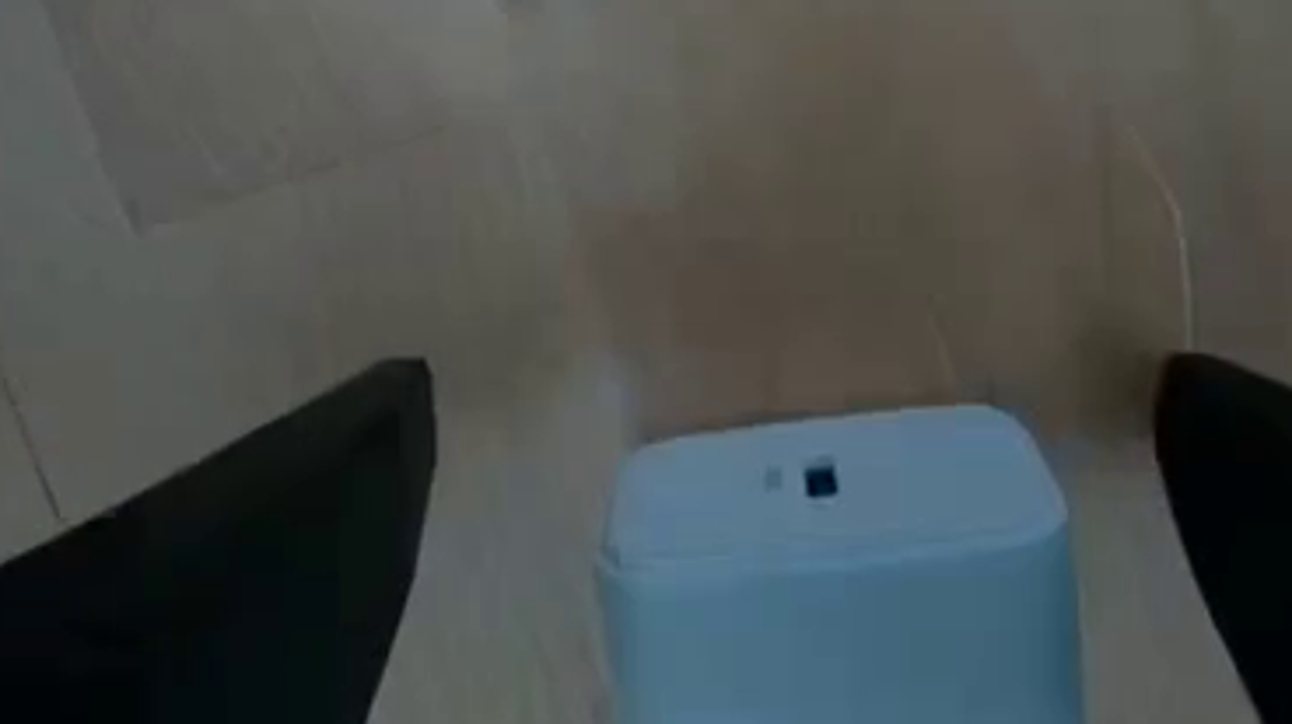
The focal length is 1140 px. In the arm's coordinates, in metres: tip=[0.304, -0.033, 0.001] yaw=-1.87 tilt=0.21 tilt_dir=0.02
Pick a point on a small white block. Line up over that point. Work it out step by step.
Small white block: at (849, 610)
Where the gripper would land: (797, 394)
Gap right in the picture ≈ 0.003 m
Gap up in the picture ≈ -0.007 m
Picture right, in the arm's axes = (cos(yaw), sin(yaw)) = (cos(-1.87), sin(-1.87)) = (-0.295, -0.956)
Picture up, in the arm's axes = (-sin(yaw), cos(yaw)) = (0.956, -0.295)
Move = gap right · picture right + gap up · picture up = 0.003 · (-0.295, -0.956) + (-0.007) · (0.956, -0.295) = (-0.008, -0.001) m
Goal = tip + move = (0.304, -0.033) + (-0.008, -0.001) = (0.296, -0.034) m
Length of the move = √((-0.008)² + (-0.001)²) = 0.008 m
Lined up already (within 0.02 m)? 0.008 < 0.02, so yes
